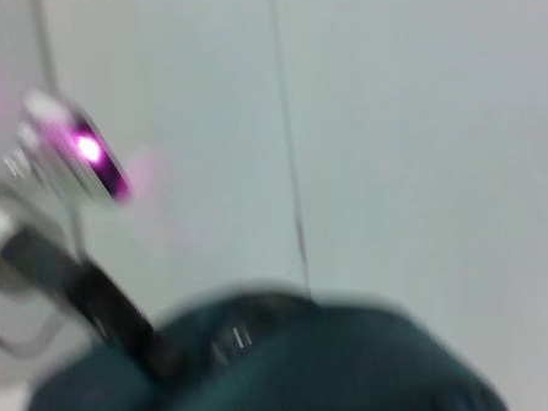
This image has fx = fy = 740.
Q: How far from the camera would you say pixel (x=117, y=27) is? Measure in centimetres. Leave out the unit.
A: 110.7
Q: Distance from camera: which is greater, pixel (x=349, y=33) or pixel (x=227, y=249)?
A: pixel (x=227, y=249)
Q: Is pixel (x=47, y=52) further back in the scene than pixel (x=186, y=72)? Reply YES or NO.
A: YES
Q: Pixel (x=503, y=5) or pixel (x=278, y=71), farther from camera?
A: pixel (x=278, y=71)
